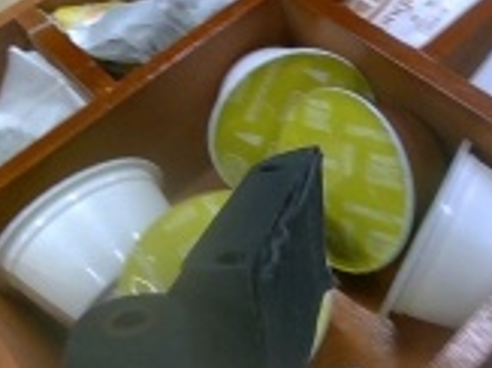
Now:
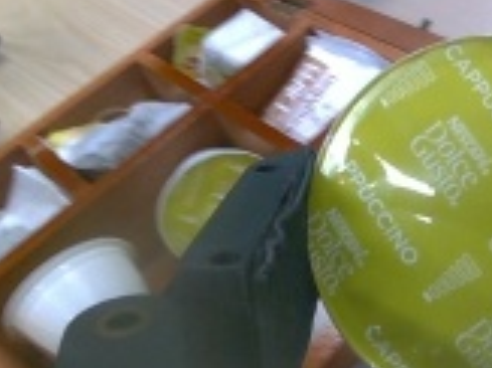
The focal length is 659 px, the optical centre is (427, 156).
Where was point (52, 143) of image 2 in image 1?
[60, 21]
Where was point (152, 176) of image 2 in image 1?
[196, 78]
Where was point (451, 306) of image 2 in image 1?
out of view
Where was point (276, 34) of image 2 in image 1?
out of view
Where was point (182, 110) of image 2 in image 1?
out of view
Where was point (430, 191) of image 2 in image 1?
out of view
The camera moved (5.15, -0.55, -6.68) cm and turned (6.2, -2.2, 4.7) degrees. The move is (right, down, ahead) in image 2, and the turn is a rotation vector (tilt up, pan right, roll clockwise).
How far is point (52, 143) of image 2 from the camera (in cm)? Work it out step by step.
In image 1: (60, 21)
Lens distortion: small
Corrected for the turn = (60, 21) rotated by (-6.2, 2.2, -4.7) degrees = (91, 124)
Parallax in x = 91 − 52 = 39 px
Pixels from centre = 91 − 427 = -336 px
Depth = (focal length × move right − pixels from centre × move ahead) / parallax = (659 × 5.15 − (-336) × (-6.68)) / 39 = (3393.85 − 2244.48) / 39 = 1149.37 / 39 = 29.5 cm
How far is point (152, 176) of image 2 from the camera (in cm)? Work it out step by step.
In image 1: (196, 78)
Lens distortion: small
Corrected for the turn = (196, 78) rotated by (-6.2, 2.2, -4.7) degrees = (223, 168)
Parallax in x = 223 − 152 = 71 px
Pixels from centre = 223 − 427 = -204 px
Depth = (focal length × move right − pixels from centre × move ahead) / parallax = (659 × 5.15 − (-204) × (-6.68)) / 71 = (3393.85 − 1362.72) / 71 = 2031.13 / 71 = 28.6 cm
